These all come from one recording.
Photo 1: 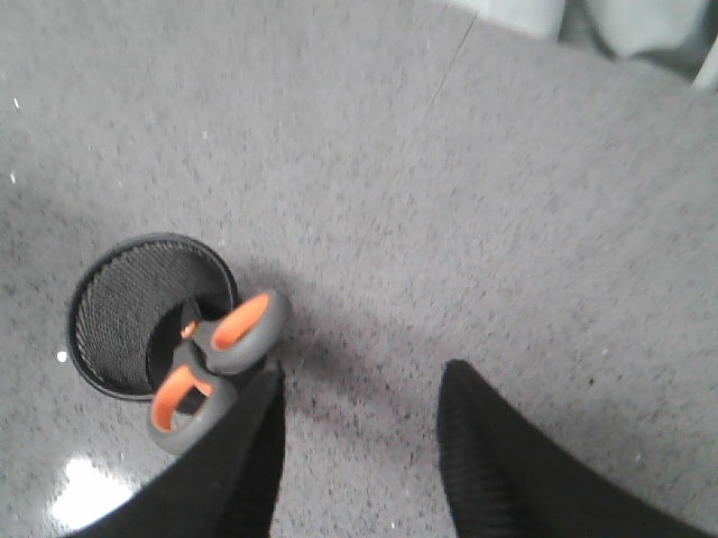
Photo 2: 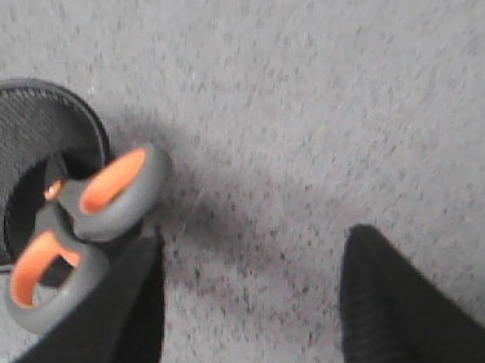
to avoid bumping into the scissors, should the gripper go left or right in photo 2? Right.
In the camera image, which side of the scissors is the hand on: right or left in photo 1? Right.
